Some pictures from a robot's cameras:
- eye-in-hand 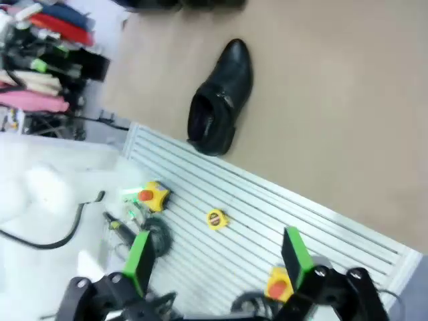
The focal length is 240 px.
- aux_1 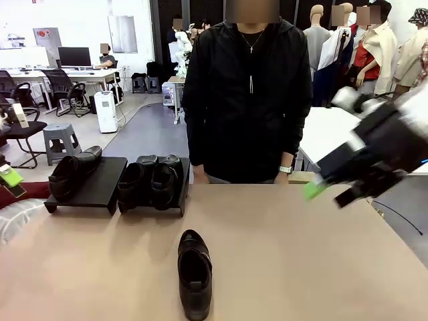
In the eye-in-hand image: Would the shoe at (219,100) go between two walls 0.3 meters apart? yes
